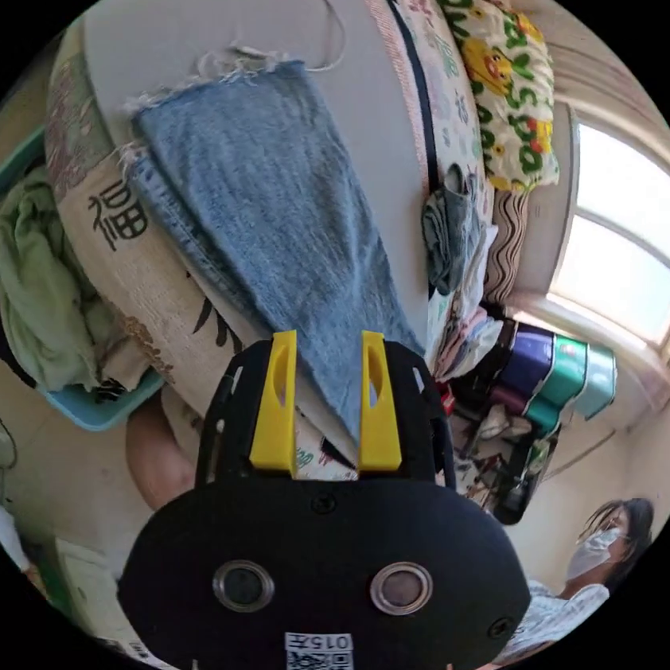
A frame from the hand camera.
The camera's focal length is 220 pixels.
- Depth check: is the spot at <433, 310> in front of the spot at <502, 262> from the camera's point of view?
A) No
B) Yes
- B
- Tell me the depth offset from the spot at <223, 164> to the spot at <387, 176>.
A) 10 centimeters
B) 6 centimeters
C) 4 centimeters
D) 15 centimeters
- D
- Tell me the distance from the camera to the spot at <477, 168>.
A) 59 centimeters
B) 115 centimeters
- A
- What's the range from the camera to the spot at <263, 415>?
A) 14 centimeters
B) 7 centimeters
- B
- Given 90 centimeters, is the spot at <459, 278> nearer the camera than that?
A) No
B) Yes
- B
